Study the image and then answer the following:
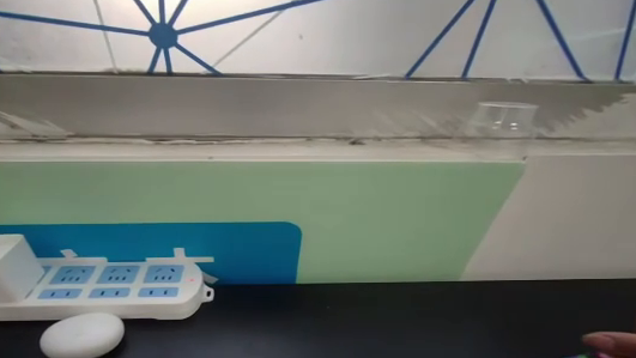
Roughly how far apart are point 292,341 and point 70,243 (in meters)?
0.245

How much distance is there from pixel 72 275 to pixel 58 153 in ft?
0.479

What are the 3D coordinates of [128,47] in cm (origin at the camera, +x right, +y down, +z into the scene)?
(-15.7, -14.0, 32.5)

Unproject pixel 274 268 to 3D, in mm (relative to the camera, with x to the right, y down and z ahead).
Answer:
(-45, 123, 377)

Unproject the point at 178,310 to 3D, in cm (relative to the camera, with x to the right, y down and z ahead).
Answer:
(-11.8, 14.8, 28.8)

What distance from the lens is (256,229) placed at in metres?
0.354

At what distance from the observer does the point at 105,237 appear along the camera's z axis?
33.1cm

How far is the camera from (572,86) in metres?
0.419

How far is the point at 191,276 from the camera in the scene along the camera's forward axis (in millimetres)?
325

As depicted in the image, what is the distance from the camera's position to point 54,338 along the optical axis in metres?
0.232

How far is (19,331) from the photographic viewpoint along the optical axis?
0.253m

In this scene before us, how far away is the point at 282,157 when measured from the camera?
0.318m

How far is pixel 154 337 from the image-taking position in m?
0.272

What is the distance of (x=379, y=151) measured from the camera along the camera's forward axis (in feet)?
1.153
